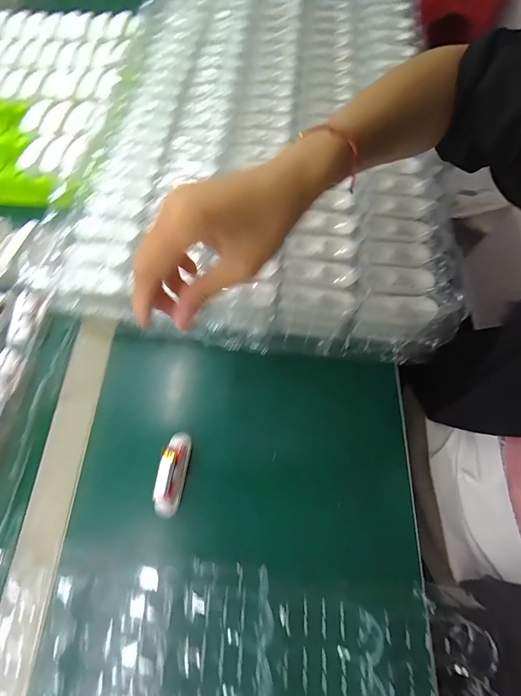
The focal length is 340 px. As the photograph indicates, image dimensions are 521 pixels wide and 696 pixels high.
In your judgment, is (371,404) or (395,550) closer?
(395,550)

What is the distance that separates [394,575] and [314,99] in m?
0.522

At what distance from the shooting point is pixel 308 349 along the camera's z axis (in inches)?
13.56

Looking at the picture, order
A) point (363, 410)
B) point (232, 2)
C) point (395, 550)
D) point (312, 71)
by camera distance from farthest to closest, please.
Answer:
point (232, 2)
point (312, 71)
point (363, 410)
point (395, 550)

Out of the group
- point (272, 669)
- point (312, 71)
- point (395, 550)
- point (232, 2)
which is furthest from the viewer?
point (232, 2)

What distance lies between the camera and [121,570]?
304mm

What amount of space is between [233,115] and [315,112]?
4.14 inches

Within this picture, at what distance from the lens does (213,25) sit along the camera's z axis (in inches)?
18.70

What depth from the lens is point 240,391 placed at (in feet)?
1.134

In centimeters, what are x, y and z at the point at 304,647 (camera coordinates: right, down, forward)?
(3.2, 22.2, 27.4)

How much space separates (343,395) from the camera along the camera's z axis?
34.4 cm

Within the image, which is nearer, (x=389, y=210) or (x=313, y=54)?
(x=389, y=210)

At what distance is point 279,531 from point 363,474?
0.297 ft

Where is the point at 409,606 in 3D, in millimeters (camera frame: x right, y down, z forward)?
(113, 195, 281)

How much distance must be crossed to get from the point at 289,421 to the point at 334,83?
17.50 inches

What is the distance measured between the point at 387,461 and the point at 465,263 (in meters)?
0.934

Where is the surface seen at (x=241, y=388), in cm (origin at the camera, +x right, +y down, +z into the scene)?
(-2.0, 3.9, 34.6)

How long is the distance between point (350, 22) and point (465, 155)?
0.348m

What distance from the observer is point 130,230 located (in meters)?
0.338

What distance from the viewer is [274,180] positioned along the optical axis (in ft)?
0.665

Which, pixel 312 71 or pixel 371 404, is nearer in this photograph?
pixel 371 404

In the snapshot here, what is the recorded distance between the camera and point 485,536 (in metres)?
0.323

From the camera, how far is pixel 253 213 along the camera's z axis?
0.194 m
